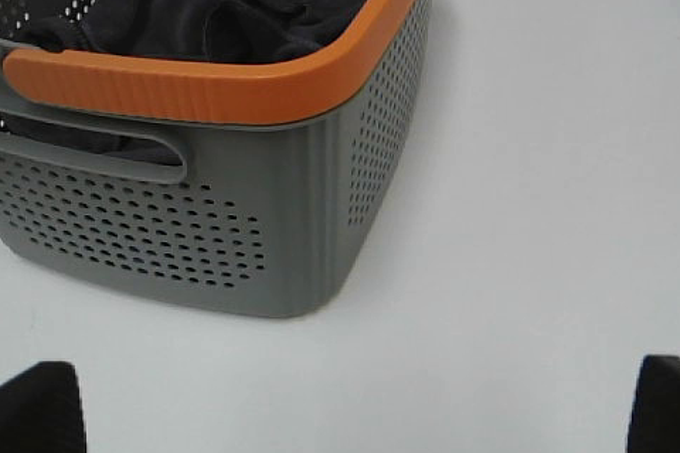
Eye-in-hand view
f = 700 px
Measured along the approach axis, the fingertips are short of the grey perforated basket near <191, 235> by 23.9 cm.
